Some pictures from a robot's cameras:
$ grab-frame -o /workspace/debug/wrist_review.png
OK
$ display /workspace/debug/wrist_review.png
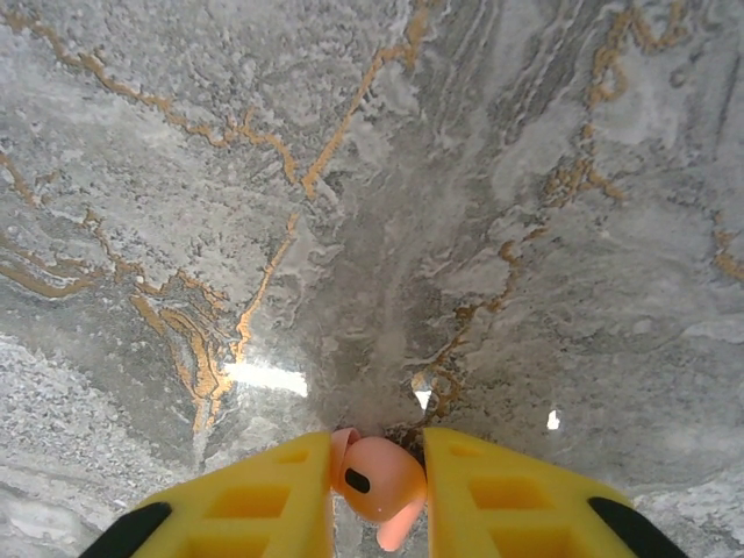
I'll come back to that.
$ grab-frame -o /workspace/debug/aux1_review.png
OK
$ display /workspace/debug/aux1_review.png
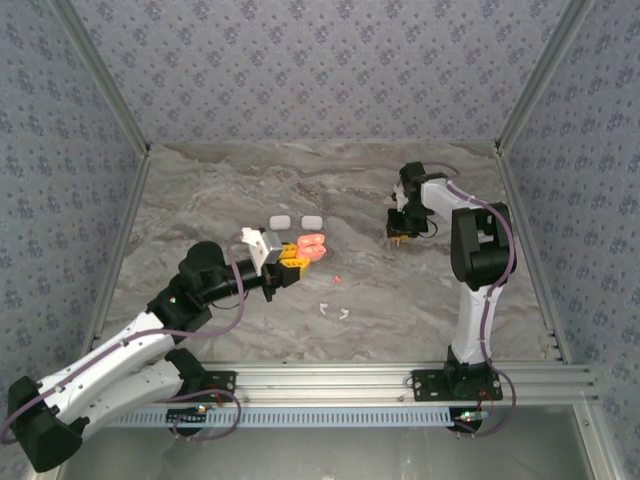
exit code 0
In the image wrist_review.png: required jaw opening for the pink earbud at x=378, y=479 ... 0.015 metres
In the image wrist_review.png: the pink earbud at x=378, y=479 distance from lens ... 0.085 metres
